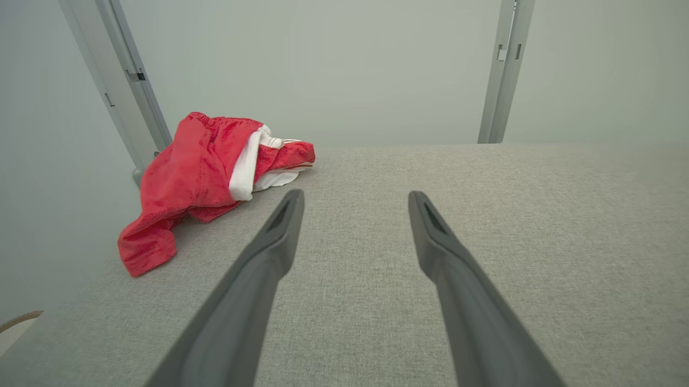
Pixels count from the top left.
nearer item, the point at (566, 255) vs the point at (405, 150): point at (566, 255)
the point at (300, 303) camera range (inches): 8.5
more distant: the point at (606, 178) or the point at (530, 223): point at (606, 178)
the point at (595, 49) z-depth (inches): 23.6
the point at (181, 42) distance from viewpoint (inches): 27.4
